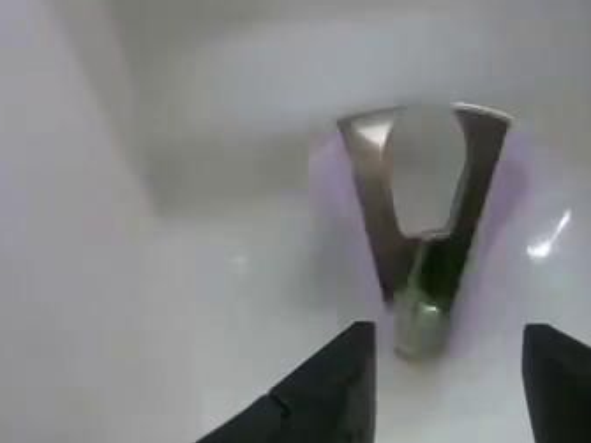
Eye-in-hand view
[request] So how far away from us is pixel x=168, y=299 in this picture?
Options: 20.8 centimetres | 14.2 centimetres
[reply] 14.2 centimetres
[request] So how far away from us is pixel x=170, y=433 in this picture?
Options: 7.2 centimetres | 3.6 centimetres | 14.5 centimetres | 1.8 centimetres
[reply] 14.5 centimetres
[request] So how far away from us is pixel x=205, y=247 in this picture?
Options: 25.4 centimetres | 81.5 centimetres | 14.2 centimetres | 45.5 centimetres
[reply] 14.2 centimetres
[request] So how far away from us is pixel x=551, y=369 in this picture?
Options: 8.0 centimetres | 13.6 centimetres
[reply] 8.0 centimetres
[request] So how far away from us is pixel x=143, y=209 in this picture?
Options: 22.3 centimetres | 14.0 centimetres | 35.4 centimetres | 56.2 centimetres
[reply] 14.0 centimetres
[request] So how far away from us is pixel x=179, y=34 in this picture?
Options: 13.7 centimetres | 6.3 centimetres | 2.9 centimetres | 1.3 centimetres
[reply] 13.7 centimetres
